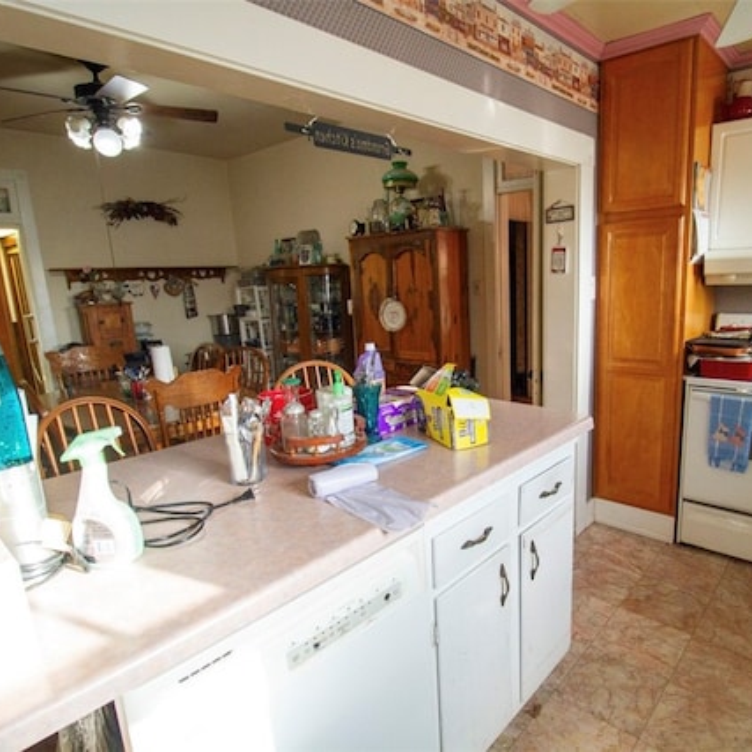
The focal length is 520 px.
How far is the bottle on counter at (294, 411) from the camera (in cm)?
144.1
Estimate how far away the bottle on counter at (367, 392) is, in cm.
167.1
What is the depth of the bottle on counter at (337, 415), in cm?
146.8
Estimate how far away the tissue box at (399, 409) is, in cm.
170.8
